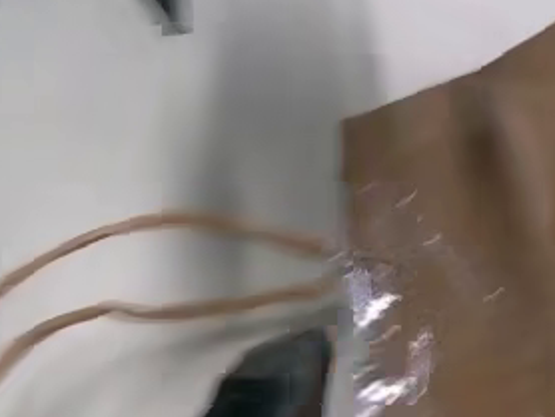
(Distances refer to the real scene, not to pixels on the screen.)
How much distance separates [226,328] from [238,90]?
10.9 cm

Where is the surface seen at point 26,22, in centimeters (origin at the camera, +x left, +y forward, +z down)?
(9.1, 31.3, -6.8)

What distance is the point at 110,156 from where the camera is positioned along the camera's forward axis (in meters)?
0.261

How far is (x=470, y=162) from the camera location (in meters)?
0.227

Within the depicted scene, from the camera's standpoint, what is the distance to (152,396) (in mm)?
196

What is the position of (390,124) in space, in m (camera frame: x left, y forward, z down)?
(-0.037, 0.259, -0.028)

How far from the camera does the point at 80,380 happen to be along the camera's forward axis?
19.9cm

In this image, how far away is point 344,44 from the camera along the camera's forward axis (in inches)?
12.51

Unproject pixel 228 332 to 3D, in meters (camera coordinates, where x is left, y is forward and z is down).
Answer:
(0.013, 0.211, 0.033)

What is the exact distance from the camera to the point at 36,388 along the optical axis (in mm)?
197

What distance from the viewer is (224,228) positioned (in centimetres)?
23.9

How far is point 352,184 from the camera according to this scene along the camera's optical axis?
0.816ft

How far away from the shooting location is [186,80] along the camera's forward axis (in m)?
0.293
